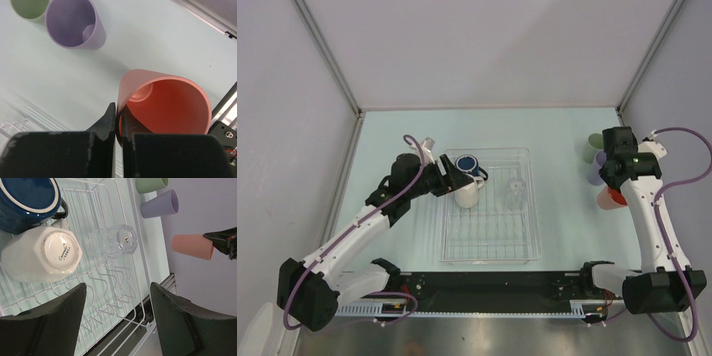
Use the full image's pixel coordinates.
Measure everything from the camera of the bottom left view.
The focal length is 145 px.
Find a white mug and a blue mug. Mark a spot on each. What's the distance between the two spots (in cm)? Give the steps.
White mug: at (44, 253), depth ≈ 16.2 cm
Blue mug: at (26, 200), depth ≈ 17.7 cm
Offset across the image ≈ 7.4 cm
Depth offset = 17.7 - 16.2 = 1.5 cm
Distance = √(offset across the image² + depth offset²) = √(7.4² + 1.5²) = 7.6 cm
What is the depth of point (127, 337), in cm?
40.6
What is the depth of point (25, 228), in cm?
22.0
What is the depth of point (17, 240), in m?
0.179
